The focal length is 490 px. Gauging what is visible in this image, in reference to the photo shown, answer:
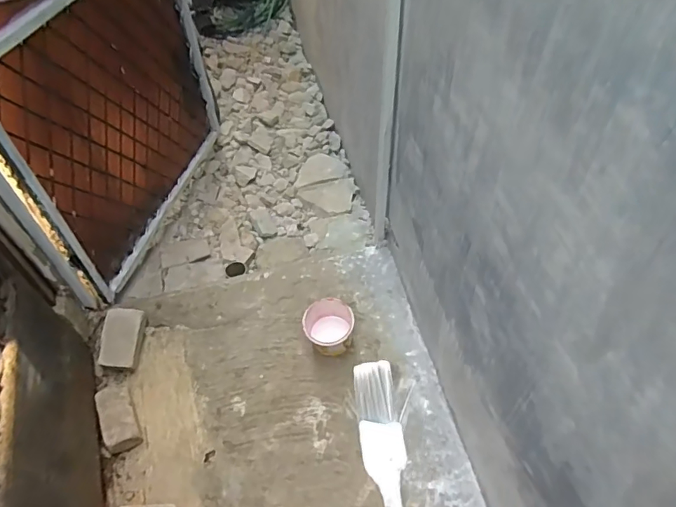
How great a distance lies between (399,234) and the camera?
168.5cm

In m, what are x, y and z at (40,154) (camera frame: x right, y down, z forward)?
(-0.808, -0.271, 1.363)

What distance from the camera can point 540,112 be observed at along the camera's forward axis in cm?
76.1

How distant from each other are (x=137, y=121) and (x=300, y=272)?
0.78m

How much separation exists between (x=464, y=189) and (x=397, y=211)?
57.4 centimetres

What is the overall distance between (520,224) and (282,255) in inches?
45.88

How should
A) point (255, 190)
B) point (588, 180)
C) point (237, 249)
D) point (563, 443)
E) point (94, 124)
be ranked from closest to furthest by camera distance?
point (588, 180) → point (563, 443) → point (94, 124) → point (237, 249) → point (255, 190)

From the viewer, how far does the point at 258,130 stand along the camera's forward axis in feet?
7.94

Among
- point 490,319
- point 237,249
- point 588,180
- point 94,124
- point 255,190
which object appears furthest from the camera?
point 255,190

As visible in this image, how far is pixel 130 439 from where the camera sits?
1.48m

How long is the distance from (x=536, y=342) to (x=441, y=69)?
0.62 meters

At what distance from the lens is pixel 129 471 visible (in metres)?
1.46

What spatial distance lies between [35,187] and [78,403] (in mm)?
627

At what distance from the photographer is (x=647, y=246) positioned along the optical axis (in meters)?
0.60

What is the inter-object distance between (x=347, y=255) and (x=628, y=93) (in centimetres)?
134.5

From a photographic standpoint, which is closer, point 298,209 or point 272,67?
point 298,209

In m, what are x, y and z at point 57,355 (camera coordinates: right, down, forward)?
(-0.785, 0.286, 1.400)

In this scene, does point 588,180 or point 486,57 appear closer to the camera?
point 588,180

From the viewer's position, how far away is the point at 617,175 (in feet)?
2.05

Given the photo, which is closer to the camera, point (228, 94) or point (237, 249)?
point (237, 249)

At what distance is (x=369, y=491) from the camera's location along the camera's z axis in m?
1.40

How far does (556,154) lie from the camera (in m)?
0.74

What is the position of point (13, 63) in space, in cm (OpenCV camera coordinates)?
(-79.9, -46.9, 123.4)
